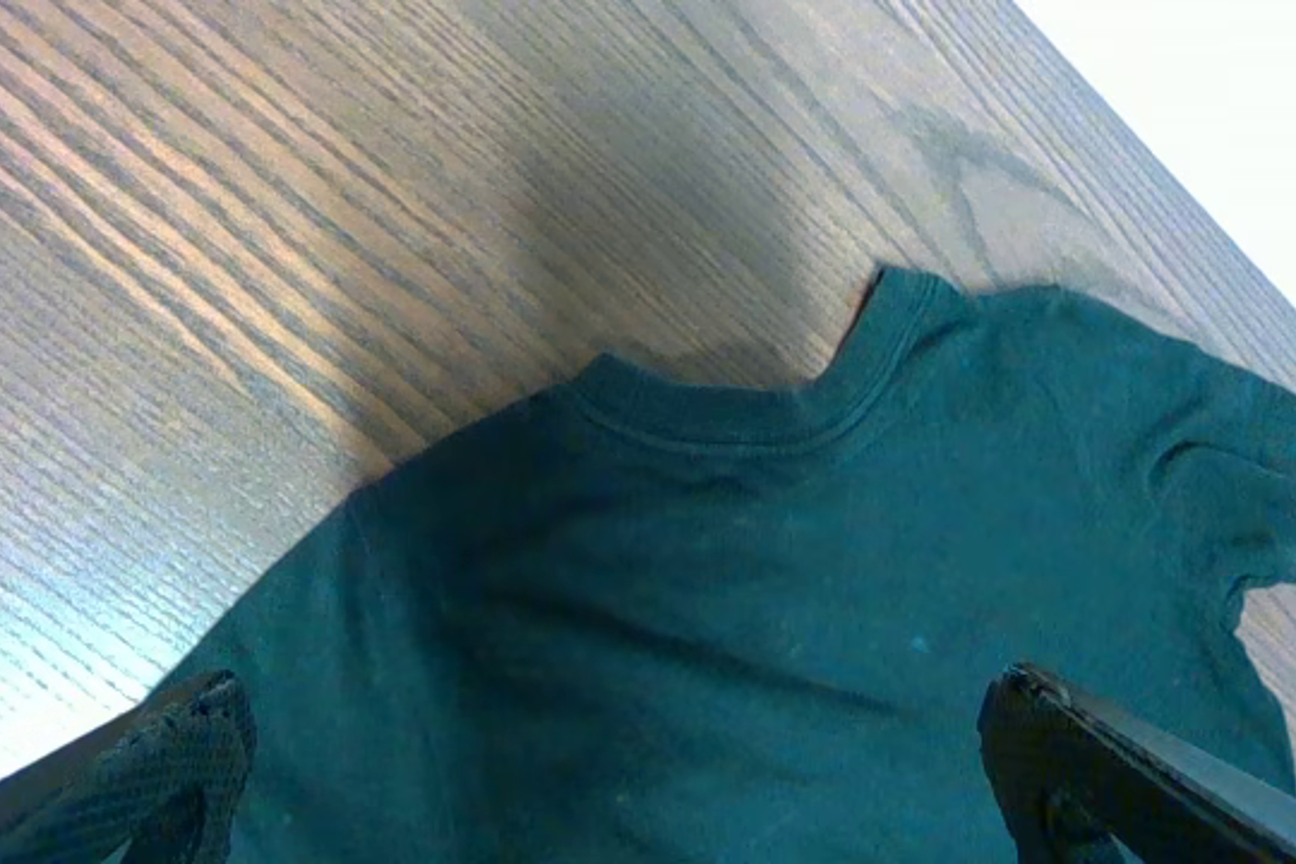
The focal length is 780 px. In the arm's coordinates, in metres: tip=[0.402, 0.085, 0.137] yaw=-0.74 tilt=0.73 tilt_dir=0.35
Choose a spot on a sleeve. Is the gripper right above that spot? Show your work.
Sleeve: pixel (1186, 428)
Going straight down, the gripper lands at: (428, 626)
Error right in the picture ~ 0.342 m
Error up in the picture ~ 0.085 m
Picture right, in the arm's axes = (cos(yaw), sin(yaw)) = (cos(-0.74), sin(-0.74)) = (0.738, -0.674)
Picture up, in the arm's axes = (-sin(yaw), cos(yaw)) = (0.674, 0.738)
Move = error right * picture right + error up * picture up = 0.342 * (0.738, -0.674) + 0.085 * (0.674, 0.738) = (0.310, -0.168) m
Target = tip + move = (0.402, 0.085) + (0.310, -0.168) = (0.712, -0.083) m
Distance to move = sqrt(0.310**2 + (-0.168)**2) = 0.353 m
Lined up (within 0.02 m)? 0.353 >= 0.02, so no
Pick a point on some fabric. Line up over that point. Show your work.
Fabric: pixel (627, 644)
Going straight down, the gripper lands at: (428, 626)
Error right in the picture ~ 0.063 m
Error up in the picture ~ -0.006 m
Picture right, in the arm's axes = (cos(yaw), sin(yaw)) = (cos(-0.74), sin(-0.74)) = (0.738, -0.674)
Picture up, in the arm's axes = (-sin(yaw), cos(yaw)) = (0.674, 0.738)
Move = error right * picture right + error up * picture up = 0.063 * (0.738, -0.674) + (-0.006) * (0.674, 0.738) = (0.042, -0.047) m
Target = tip + move = (0.402, 0.085) + (0.042, -0.047) = (0.444, 0.038) m
Distance to move = sqrt(0.042**2 + (-0.047)**2) = 0.063 m
Already lined up (within 0.02 m)? 0.063 >= 0.02, so no
